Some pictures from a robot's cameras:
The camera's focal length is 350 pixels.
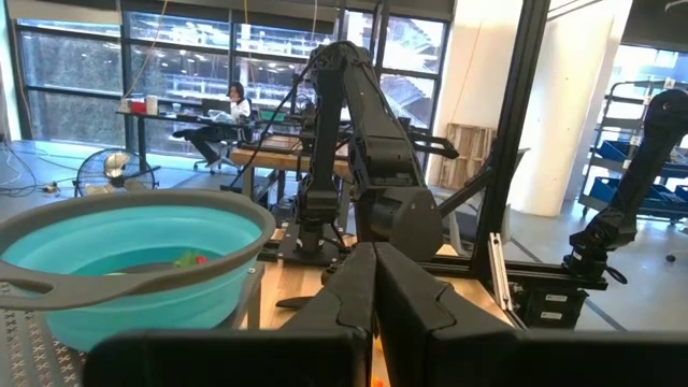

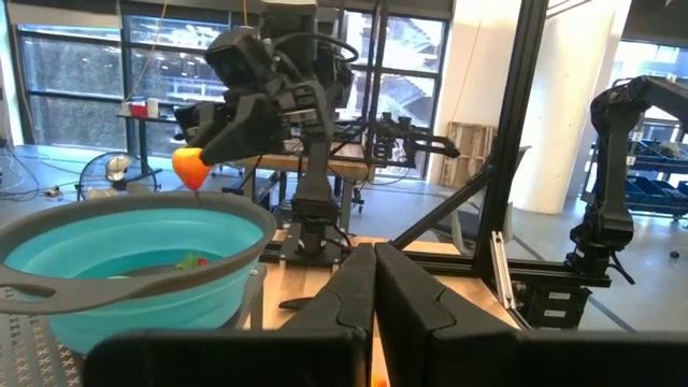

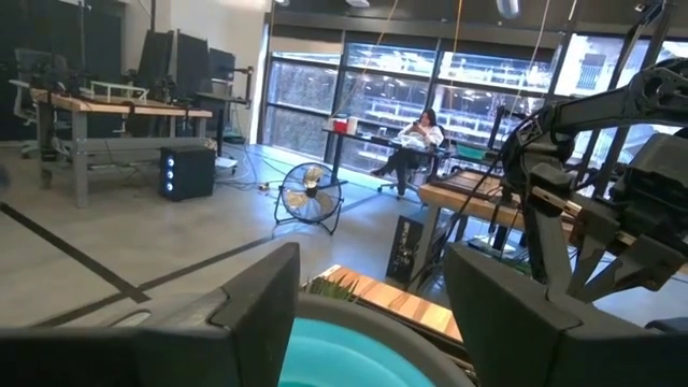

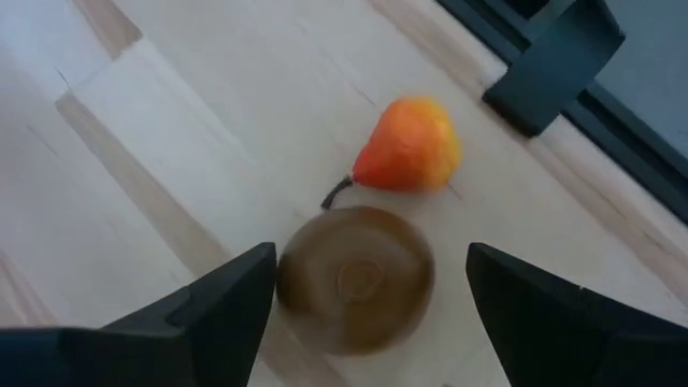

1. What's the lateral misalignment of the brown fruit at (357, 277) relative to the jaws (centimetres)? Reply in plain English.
The arm's lateral step to align the jaws with the brown fruit at (357, 277) is 0.7 cm to the left.
